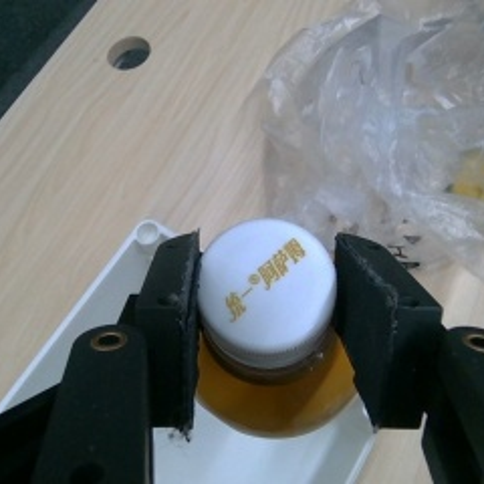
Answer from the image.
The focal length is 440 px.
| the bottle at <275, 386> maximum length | 0.053m |
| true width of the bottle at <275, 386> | 0.027m |
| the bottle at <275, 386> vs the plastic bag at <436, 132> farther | The plastic bag |
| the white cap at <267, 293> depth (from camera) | 0.091m |
